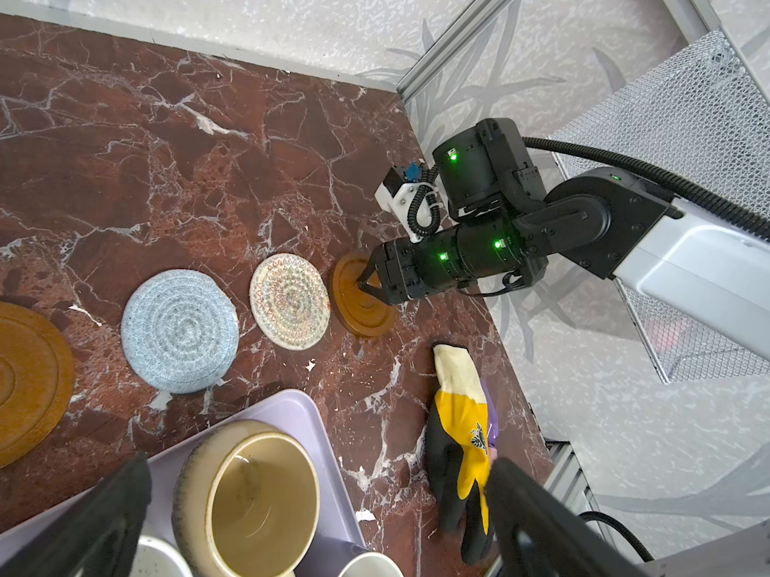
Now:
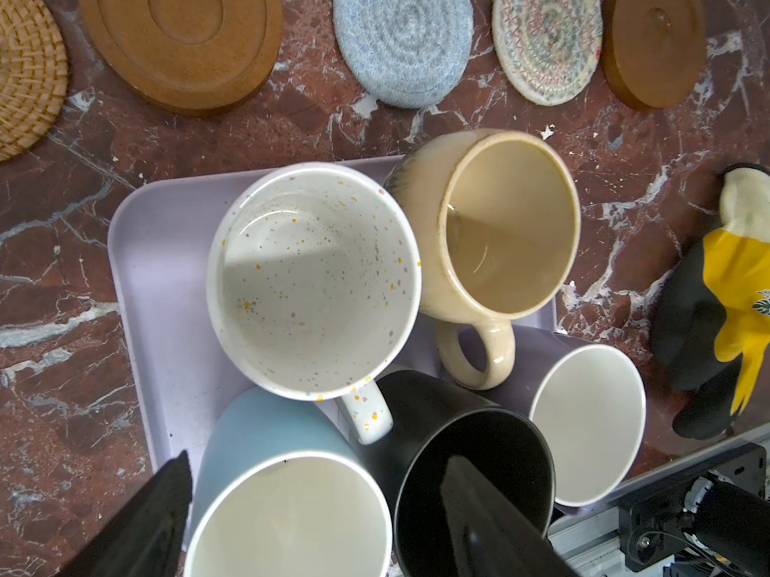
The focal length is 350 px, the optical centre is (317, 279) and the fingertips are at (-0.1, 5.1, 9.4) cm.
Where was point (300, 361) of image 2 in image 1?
out of view
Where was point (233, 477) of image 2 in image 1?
out of view
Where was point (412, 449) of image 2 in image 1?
out of view
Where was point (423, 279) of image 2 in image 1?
out of view
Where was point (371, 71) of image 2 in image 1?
[160, 376]
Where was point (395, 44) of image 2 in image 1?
[178, 349]
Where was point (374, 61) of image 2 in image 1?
[162, 368]
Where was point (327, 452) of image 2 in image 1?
out of view
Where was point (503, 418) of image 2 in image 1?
out of view
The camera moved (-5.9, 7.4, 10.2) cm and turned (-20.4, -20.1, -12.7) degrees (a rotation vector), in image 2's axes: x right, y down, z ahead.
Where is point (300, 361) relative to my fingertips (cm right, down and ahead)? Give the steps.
Same point in image 1: out of view, so can't triangulate
Depth by eye: about 17.3 cm
Right of the camera: about -0.8 cm
Down from the camera: about 3.8 cm
From the fingertips = (right, down, depth) - fingertips = (-0.8, 3.8, 17.3) - (-0.1, 5.1, 9.4) = (-0.7, -1.3, 7.9) cm
Between the fingers? no
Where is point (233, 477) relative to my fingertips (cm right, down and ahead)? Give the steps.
Same point in image 1: out of view, so can't triangulate
Depth by eye: about 13.2 cm
Right of the camera: about -3.2 cm
Down from the camera: about 7.0 cm
From the fingertips = (right, down, depth) - fingertips = (-3.2, 7.0, 13.2) - (-0.1, 5.1, 9.4) = (-3.1, 1.9, 3.8) cm
Between the fingers? no
